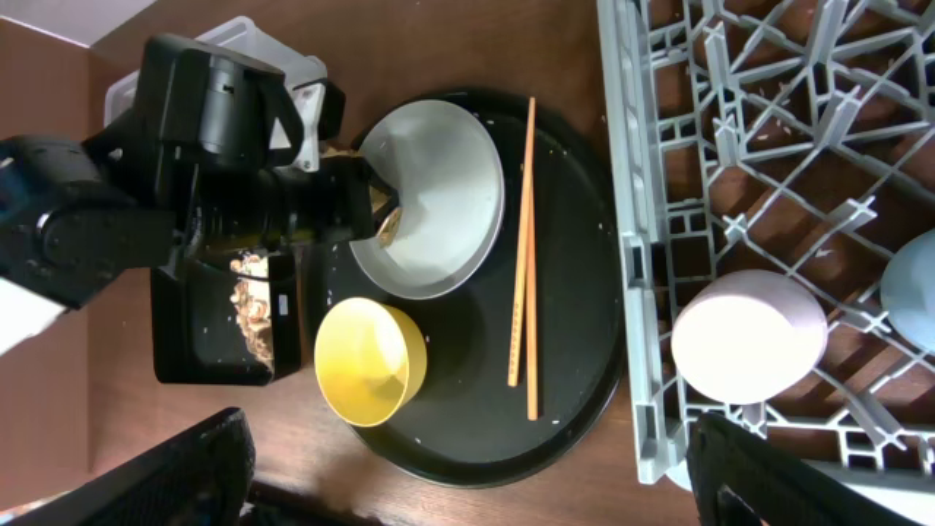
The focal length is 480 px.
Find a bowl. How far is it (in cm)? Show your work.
Position in the image: (368, 341)
Endpoints: (370, 300), (370, 425)
Apparent span = 425 - 300 = 125 px
True span: about 11.7 cm
Depth = focal length * true span / apparent span = 480 * 11.7 / 125 = 44.9 cm
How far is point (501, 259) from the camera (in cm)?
42.2
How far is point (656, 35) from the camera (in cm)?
34.4
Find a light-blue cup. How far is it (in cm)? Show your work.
Position in the image: (907, 285)
Endpoints: (907, 244), (907, 339)
Apparent span = 339 - 244 = 95 px
True span: about 4.9 cm
Depth = focal length * true span / apparent span = 480 * 4.9 / 95 = 24.8 cm
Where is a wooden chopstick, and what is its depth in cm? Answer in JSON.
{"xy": [531, 126], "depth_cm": 38.6}
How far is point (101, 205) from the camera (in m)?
0.223
